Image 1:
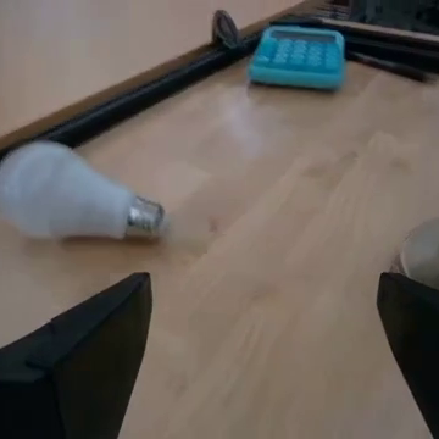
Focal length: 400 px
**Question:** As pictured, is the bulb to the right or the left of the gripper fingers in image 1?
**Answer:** Left

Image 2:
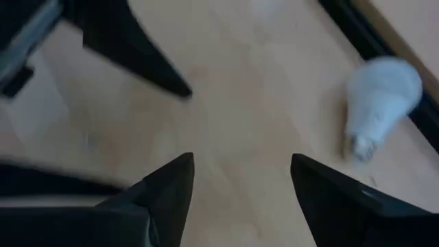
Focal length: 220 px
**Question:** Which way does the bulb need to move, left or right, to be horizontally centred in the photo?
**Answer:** Left

